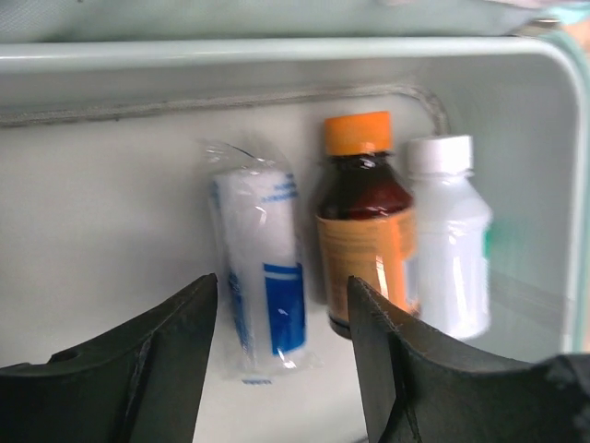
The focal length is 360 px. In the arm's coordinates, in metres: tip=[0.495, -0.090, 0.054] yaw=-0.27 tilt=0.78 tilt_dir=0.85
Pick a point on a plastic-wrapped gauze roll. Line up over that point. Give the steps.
Plastic-wrapped gauze roll: pixel (263, 268)
Spot straight below the gripper: (281, 283)
Error right in the picture: about -0.008 m
Error up in the picture: about 0.008 m
Picture right, in the arm's axes = (cos(yaw), sin(yaw)) = (cos(-0.27), sin(-0.27)) = (0.964, -0.267)
Picture up, in the arm's axes = (-sin(yaw), cos(yaw)) = (0.267, 0.964)
Move = error right * picture right + error up * picture up = -0.008 * (0.964, -0.267) + 0.008 * (0.267, 0.964) = (-0.006, 0.010) m
Target = tip + move = (0.495, -0.090) + (-0.006, 0.010) = (0.489, -0.080) m
Distance to move = sqrt((-0.006)^2 + 0.010^2) = 0.012 m
Lined up to begin with (within 0.02 m)? 0.012 < 0.02, so yes
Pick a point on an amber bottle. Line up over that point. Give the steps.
Amber bottle: pixel (364, 240)
Spot straight below the gripper: (281, 283)
Error right in the picture: about 0.029 m
Error up in the picture: about 0.018 m
Picture right, in the arm's axes = (cos(yaw), sin(yaw)) = (cos(-0.27), sin(-0.27)) = (0.964, -0.267)
Picture up, in the arm's axes = (-sin(yaw), cos(yaw)) = (0.267, 0.964)
Move = error right * picture right + error up * picture up = 0.029 * (0.964, -0.267) + 0.018 * (0.267, 0.964) = (0.033, 0.010) m
Target = tip + move = (0.495, -0.090) + (0.033, 0.010) = (0.528, -0.080) m
Distance to move = sqrt(0.033^2 + 0.010^2) = 0.034 m
Lined up to begin with (within 0.02 m)? 0.034 >= 0.02, so no
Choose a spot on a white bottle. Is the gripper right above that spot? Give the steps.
White bottle: pixel (447, 249)
Spot straight below the gripper: (281, 283)
Error right in the picture: about 0.077 m
Error up in the picture: about 0.010 m
Picture right, in the arm's axes = (cos(yaw), sin(yaw)) = (cos(-0.27), sin(-0.27)) = (0.964, -0.267)
Picture up, in the arm's axes = (-sin(yaw), cos(yaw)) = (0.267, 0.964)
Move = error right * picture right + error up * picture up = 0.077 * (0.964, -0.267) + 0.010 * (0.267, 0.964) = (0.077, -0.011) m
Target = tip + move = (0.495, -0.090) + (0.077, -0.011) = (0.572, -0.101) m
Distance to move = sqrt(0.077^2 + (-0.011)^2) = 0.078 m
Lined up (within 0.02 m)? 0.078 >= 0.02, so no
